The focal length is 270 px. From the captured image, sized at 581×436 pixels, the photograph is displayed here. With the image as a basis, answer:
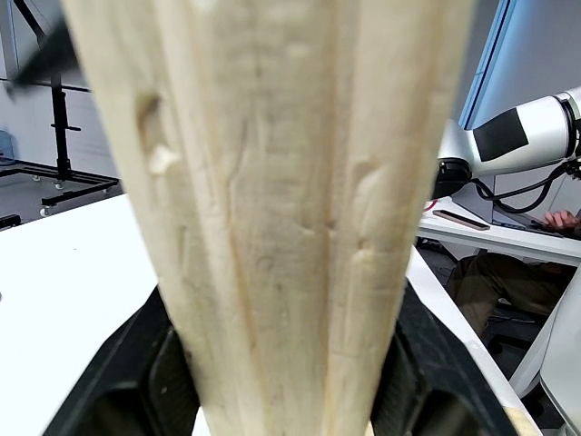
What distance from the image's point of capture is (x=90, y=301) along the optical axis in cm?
28.7

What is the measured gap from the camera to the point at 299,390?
0.204ft

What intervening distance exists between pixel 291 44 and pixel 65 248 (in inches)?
17.36

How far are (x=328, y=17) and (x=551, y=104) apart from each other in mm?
379

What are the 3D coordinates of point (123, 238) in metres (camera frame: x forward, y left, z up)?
(0.413, 0.249, 0.000)

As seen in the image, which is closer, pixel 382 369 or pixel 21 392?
pixel 382 369

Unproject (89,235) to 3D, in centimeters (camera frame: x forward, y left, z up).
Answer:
(40.1, 29.2, 0.4)

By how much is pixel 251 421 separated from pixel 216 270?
43 mm

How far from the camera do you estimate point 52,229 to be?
396mm

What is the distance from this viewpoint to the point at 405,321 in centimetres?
6.1

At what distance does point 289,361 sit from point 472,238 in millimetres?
928

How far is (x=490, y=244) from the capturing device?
800 millimetres

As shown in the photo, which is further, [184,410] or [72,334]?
[72,334]

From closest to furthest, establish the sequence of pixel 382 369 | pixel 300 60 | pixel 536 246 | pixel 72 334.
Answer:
pixel 300 60
pixel 382 369
pixel 72 334
pixel 536 246

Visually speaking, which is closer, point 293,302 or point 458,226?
point 293,302

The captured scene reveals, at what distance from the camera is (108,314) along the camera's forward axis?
0.28 meters

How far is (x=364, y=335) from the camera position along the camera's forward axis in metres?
0.06

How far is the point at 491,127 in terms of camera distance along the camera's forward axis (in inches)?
11.92

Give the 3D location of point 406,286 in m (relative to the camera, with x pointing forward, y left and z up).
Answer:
(0.071, -0.030, -0.012)

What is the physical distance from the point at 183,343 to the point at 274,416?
0.03m

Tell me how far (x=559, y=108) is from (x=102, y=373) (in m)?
0.41

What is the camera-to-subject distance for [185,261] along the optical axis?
52 mm

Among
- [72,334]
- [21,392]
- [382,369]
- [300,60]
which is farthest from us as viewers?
[72,334]
